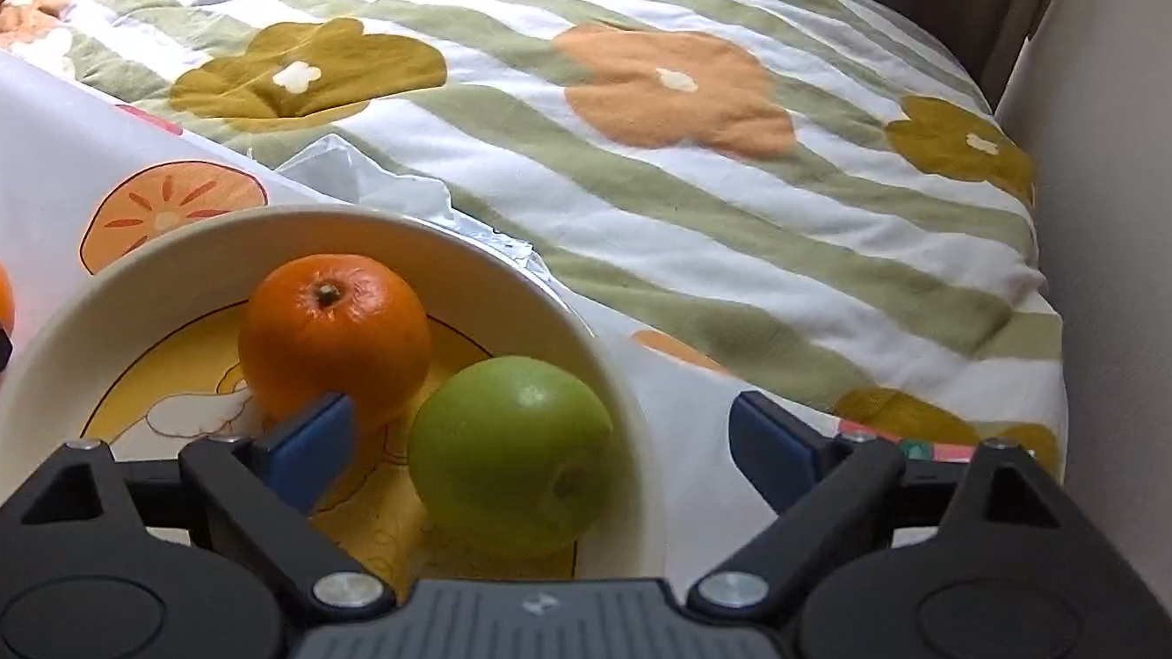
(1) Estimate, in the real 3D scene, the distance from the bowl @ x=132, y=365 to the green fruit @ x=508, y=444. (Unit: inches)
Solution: Approx. 5.5 inches.
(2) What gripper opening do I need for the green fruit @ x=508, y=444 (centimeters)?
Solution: Approx. 5.0 centimeters.
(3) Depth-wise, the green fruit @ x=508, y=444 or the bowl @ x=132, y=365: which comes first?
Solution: The green fruit.
